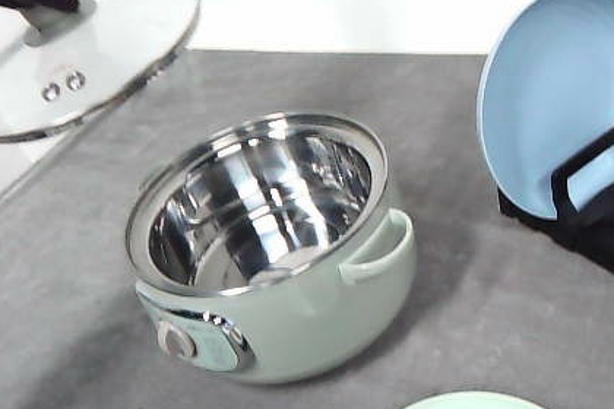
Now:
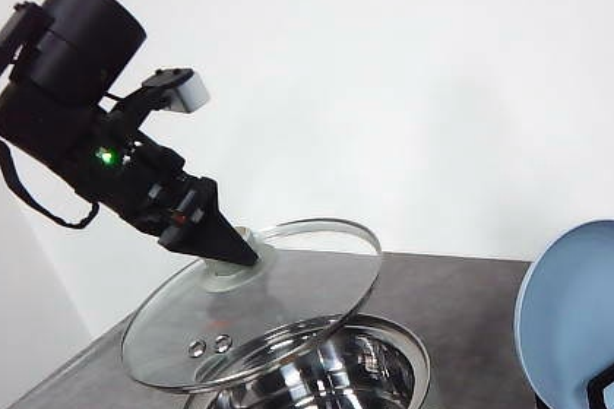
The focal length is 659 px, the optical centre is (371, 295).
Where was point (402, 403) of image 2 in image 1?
[360, 206]
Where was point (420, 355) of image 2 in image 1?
[376, 152]
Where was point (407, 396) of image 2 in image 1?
[364, 199]
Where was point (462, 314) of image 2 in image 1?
[423, 115]
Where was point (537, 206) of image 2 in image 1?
out of view
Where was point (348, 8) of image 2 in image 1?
out of view
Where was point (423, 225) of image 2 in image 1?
[379, 18]
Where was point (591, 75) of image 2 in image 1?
out of view
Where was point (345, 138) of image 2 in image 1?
out of view
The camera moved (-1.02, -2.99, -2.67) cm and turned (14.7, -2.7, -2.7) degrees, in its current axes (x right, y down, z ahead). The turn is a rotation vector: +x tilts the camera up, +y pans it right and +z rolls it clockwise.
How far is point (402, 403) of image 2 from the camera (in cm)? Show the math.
In image 1: (360, 206)
Lens distortion: small
With the camera's turn undone = (360, 206) rotated by (-14.7, 2.7, 2.7) degrees = (391, 376)
Shift in y = 376 - 403 = -27 px
Pixels from centre = 376 - 295 = 81 px
Depth = (focal length · move down - pixels from centre · move ahead) / shift = (659 · (-2.99) - 81 · (-2.67)) / (-27) = (-1970.41 - (-216.27)) / (-27) = -1754.14 / (-27) = 65.0 cm
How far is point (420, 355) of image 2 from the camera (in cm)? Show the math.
In image 1: (376, 152)
Lens distortion: small
With the camera's turn undone = (376, 152) rotated by (-14.7, 2.7, 2.7) degrees = (409, 324)
Shift in y = 324 - 355 = -31 px
Pixels from centre = 324 - 295 = 29 px
Depth = (focal length · move down - pixels from centre · move ahead) / shift = (659 · (-2.99) - 29 · (-2.67)) / (-31) = (-1970.41 - (-77.43)) / (-31) = -1892.98 / (-31) = 61.1 cm
